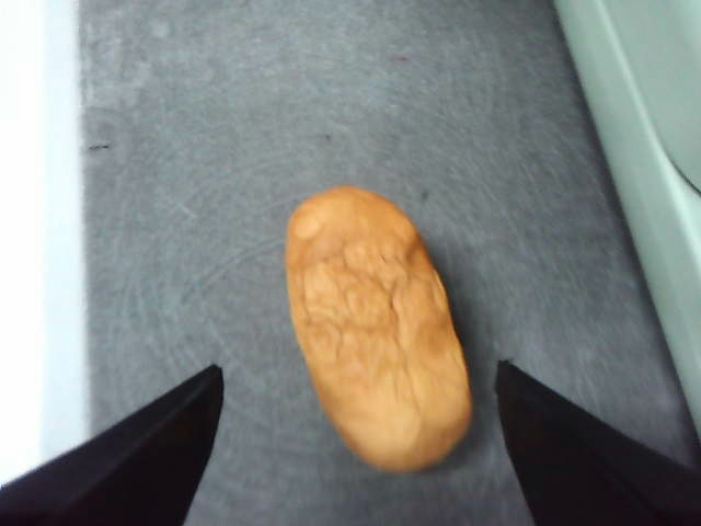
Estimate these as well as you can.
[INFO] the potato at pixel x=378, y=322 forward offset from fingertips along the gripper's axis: 3.0 cm.
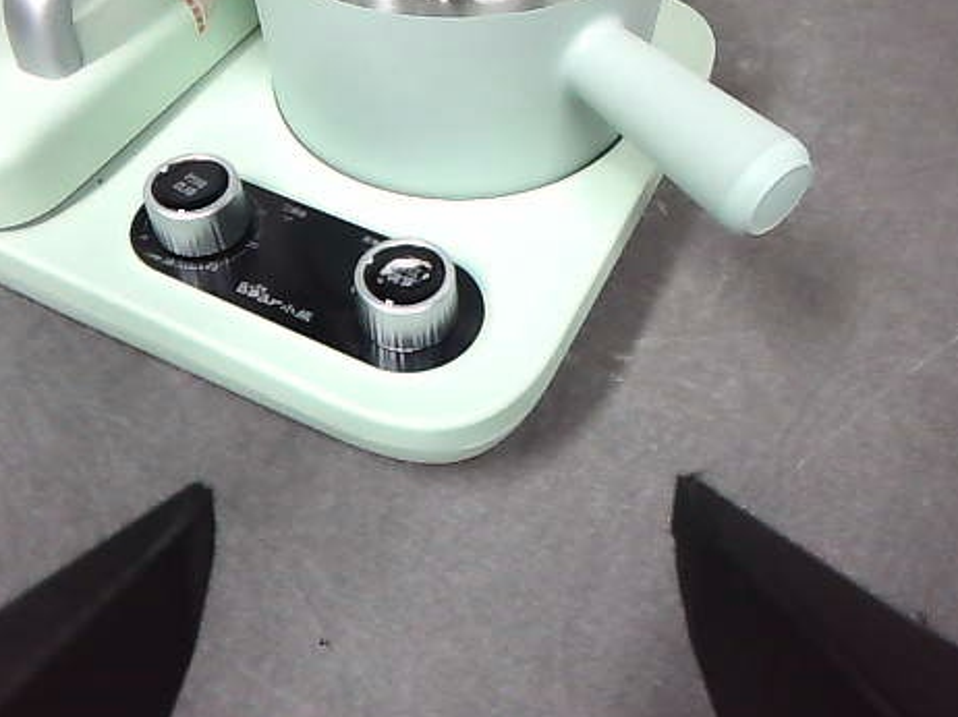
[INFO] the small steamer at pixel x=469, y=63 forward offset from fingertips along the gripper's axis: 20.2 cm.
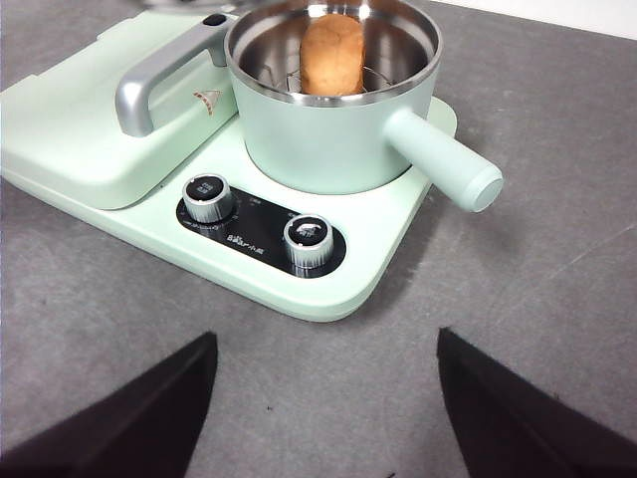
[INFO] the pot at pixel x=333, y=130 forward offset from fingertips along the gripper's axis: 20.2 cm.
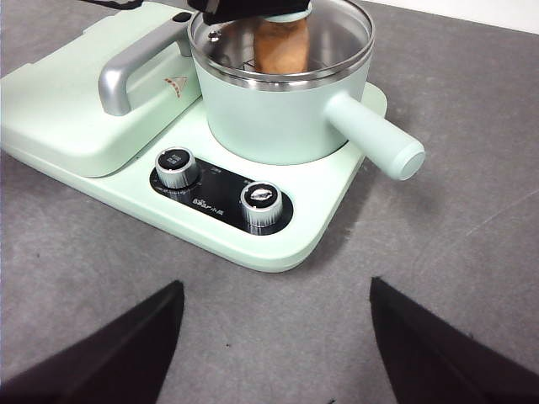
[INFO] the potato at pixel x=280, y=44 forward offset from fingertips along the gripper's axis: 24.2 cm.
